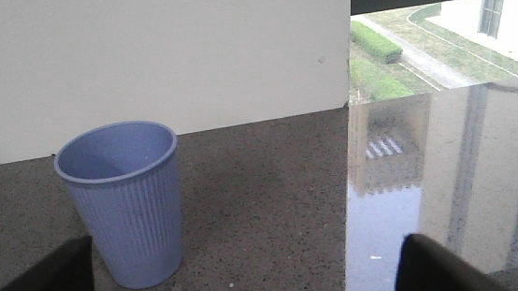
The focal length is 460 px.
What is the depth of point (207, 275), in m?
0.35
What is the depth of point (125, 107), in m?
0.54
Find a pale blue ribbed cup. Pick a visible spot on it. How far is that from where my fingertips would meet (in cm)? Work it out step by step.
Where the fingertips would meet: at (253, 269), depth ≈ 11.7 cm
Pale blue ribbed cup: at (108, 161), depth ≈ 34.8 cm
Ahead = object depth - fingertip depth = 34.8 - 11.7 = 23.1 cm
Right of the fingertips ≈ -10.8 cm
Down from the fingertips ≈ -1.9 cm
Straight-line distance = √(ahead² + right² + down²) = √(23.1² + (-10.8)² + (-1.9)²) = 25.6 cm
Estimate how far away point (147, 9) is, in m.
0.49
